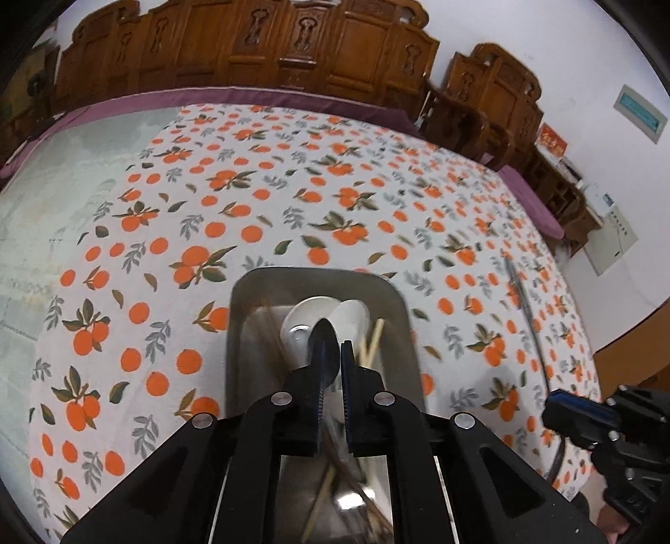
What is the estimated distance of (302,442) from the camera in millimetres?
64

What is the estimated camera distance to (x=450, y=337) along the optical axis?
0.246 metres

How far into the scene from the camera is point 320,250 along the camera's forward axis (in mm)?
262

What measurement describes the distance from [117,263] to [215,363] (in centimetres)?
15.3

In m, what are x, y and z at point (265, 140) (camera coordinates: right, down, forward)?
(-0.112, -0.236, 0.363)

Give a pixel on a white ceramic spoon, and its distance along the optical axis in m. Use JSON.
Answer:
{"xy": [318, 312], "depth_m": 0.186}

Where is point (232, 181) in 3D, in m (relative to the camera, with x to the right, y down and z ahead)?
(-0.129, -0.131, 0.289)

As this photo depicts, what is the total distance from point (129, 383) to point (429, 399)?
255 millimetres

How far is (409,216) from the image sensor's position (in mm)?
338

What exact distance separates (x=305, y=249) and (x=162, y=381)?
182mm

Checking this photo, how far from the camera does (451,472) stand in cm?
5.4

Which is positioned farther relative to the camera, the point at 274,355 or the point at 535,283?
the point at 535,283

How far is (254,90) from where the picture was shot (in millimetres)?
792

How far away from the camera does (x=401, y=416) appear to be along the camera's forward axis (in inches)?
2.72

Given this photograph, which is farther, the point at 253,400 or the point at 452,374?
the point at 452,374

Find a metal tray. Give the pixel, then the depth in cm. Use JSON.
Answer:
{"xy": [318, 280], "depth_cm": 18.5}

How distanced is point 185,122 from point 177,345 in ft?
1.416

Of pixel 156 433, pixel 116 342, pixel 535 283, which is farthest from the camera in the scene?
pixel 535 283

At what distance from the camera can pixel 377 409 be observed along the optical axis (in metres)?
0.074
